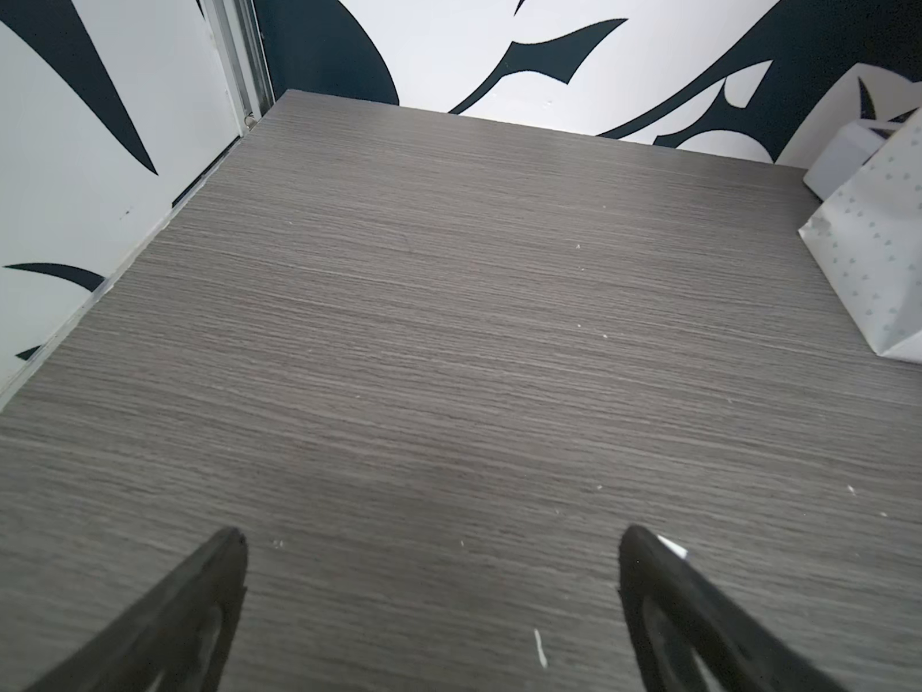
How far would the fingers have to move in a straight line to touch the paper bag at <884, 236>? Reply in plain English.
=> The gap is 339 mm.
